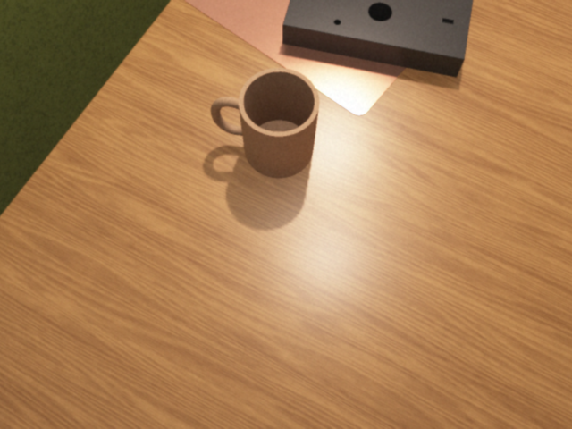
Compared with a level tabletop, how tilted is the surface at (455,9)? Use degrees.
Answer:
approx. 0 degrees
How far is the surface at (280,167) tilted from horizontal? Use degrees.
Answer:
approx. 89 degrees
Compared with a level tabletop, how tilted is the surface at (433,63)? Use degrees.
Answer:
approx. 90 degrees
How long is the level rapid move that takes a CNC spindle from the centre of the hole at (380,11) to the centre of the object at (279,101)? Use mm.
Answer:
approx. 195 mm
